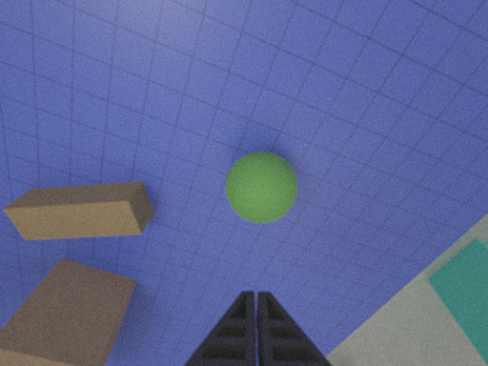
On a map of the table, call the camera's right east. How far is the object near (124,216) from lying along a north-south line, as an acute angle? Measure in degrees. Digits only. 82
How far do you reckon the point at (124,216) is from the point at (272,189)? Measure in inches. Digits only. 5
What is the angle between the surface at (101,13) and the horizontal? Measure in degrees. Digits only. 0
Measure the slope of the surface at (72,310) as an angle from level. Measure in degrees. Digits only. 90
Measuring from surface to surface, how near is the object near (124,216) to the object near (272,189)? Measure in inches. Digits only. 3
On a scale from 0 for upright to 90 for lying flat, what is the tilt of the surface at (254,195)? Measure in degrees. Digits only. 68
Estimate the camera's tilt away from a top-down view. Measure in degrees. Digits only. 31
